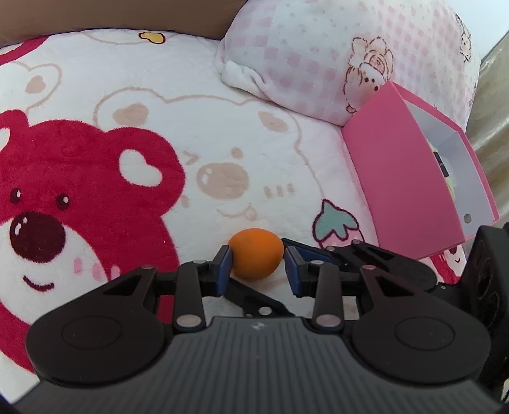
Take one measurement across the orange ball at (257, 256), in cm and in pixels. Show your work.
Real size ~ 3.5 cm
Opposite edges: (253, 228), (261, 279)
Size in the image = sqrt((261 - 253)**2 + (279 - 228)**2) = 52 px
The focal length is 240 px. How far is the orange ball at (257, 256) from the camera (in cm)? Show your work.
Distance = focal length * real size / size in the image = 240 * 3.5 / 52 = 16.2 cm
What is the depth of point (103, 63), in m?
0.199
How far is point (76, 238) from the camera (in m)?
0.131
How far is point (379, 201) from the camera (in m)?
0.258
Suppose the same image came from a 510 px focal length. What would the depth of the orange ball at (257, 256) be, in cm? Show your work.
Distance = focal length * real size / size in the image = 510 * 3.5 / 52 = 34.3 cm
